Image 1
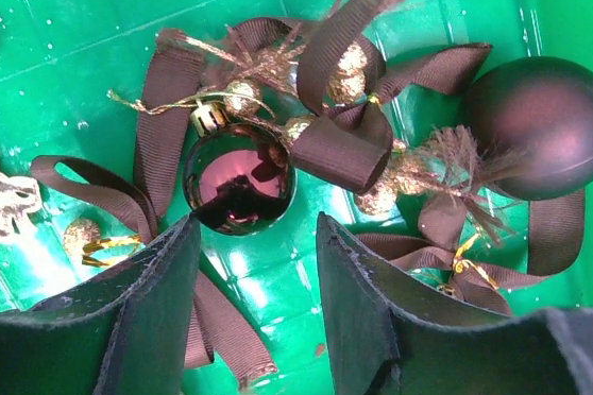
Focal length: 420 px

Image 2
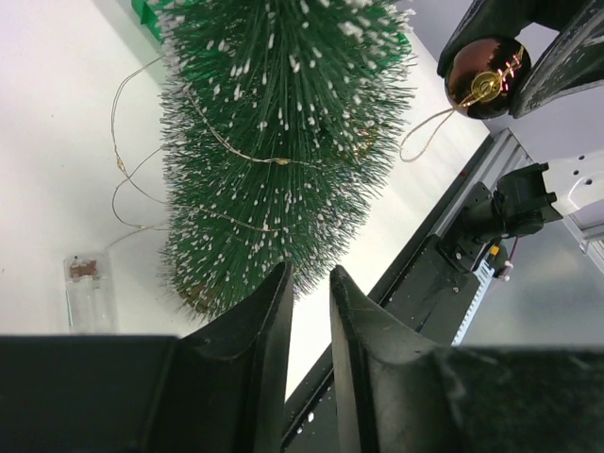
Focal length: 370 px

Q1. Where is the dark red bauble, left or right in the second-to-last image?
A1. Right

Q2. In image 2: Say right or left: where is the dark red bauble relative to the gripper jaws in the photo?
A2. Right

